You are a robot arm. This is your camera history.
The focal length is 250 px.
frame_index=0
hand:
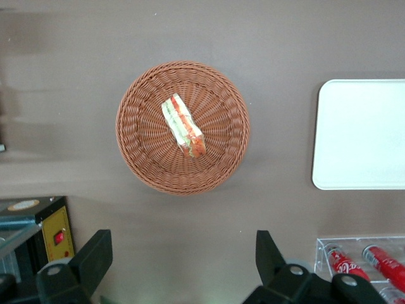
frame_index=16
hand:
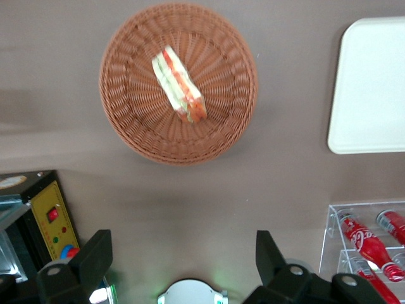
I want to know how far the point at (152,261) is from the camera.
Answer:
66.4 cm
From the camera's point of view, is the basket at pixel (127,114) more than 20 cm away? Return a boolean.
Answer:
true
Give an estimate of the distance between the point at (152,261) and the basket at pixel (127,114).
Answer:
40.6 cm
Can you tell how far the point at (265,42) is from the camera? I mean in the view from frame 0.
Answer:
55.4 cm
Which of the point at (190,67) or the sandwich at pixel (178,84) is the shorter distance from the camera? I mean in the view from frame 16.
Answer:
the sandwich at pixel (178,84)
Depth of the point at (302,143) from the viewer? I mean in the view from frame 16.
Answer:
54.6 cm
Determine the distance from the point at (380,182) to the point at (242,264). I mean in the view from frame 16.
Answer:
40.3 cm
